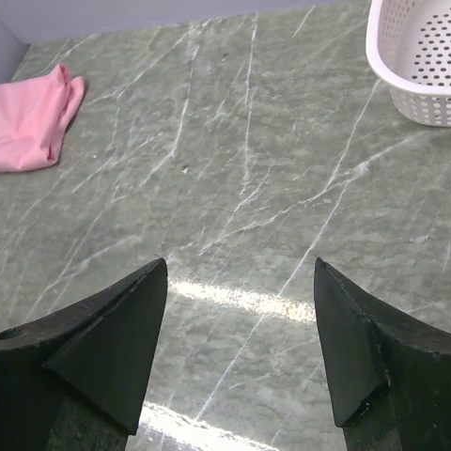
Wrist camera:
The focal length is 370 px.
Q1. What forward advance puts the fingertips level with the basket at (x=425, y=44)?
A1. About 372 millimetres

Q2. How far do I need to slide sideways to line up with the basket?
A2. Right 213 millimetres

